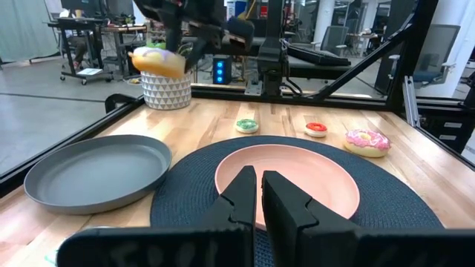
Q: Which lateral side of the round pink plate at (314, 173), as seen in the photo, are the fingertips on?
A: left
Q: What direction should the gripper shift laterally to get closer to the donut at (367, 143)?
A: right
